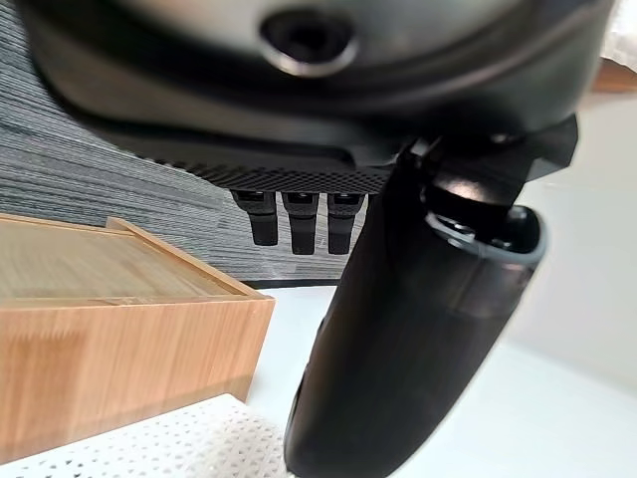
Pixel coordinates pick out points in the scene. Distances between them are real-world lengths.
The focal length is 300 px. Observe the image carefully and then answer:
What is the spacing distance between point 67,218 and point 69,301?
1.497 ft

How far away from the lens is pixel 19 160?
0.498 meters

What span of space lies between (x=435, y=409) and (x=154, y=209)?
0.741 metres

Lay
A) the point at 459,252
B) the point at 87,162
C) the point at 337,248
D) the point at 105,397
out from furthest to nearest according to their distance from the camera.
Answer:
the point at 87,162
the point at 105,397
the point at 337,248
the point at 459,252

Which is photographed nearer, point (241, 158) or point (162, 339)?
point (241, 158)

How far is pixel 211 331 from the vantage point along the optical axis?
1.013 feet

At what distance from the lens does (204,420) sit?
0.931 ft

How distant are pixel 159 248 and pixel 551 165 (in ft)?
1.689

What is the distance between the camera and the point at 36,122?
502 mm

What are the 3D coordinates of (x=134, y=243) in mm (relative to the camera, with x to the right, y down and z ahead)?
(-312, -12, 477)

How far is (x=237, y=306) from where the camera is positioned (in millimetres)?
322

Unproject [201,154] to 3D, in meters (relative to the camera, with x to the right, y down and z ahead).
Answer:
(-0.027, -0.020, 0.062)

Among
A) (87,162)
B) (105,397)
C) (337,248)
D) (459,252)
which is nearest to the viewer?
(459,252)

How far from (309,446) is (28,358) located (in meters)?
0.245

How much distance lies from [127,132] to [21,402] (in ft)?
0.883

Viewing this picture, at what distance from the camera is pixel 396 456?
2.68 inches

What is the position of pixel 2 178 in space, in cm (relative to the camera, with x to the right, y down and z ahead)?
(-54.4, -12.0, 48.8)

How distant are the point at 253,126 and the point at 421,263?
0.039m

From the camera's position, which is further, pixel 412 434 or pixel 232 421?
pixel 232 421

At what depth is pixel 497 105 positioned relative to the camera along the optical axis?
0.161 ft

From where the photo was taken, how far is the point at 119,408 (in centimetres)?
25.7

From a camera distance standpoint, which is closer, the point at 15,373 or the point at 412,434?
the point at 412,434

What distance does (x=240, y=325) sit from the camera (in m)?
0.335
